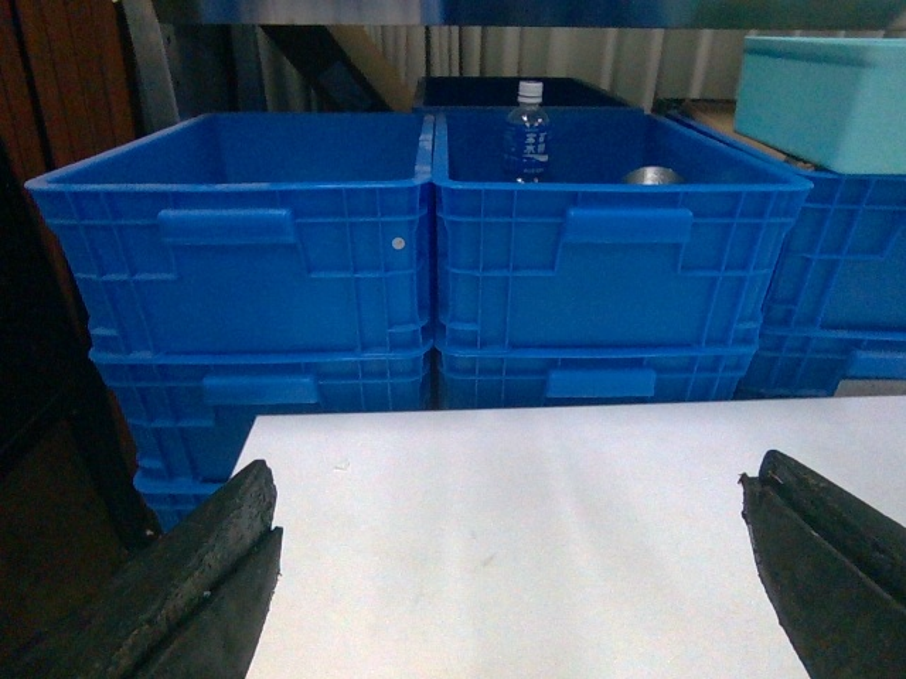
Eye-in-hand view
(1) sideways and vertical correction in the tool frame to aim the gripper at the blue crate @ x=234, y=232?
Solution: Left by 18.4 cm, then down by 7.2 cm
